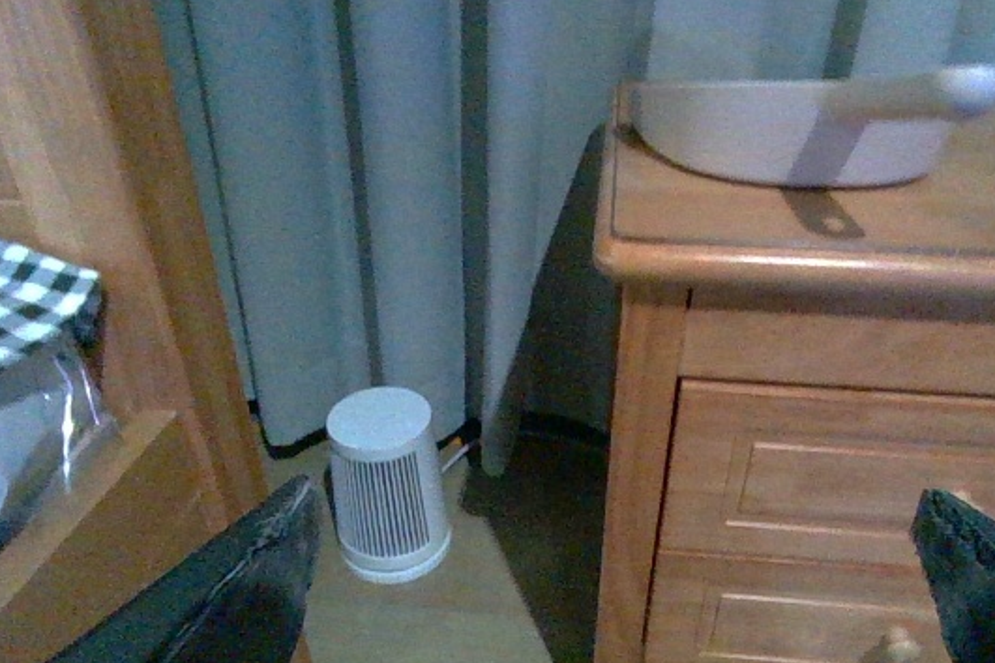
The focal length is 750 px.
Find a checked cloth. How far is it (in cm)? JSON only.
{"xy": [17, 294], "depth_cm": 37.7}
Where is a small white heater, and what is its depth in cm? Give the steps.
Location: (386, 480)
Opposite edges: (372, 389), (401, 582)
Apparent size = sqrt((401 - 372)^2 + (582 - 389)^2) = 195 px
Physical size ≈ 21.4 cm
Distance = focal length * physical size / apparent size = 750 * 21.4 / 195 = 82.3 cm
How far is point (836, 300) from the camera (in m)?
0.41
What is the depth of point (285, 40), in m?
0.74
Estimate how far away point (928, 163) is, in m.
0.49
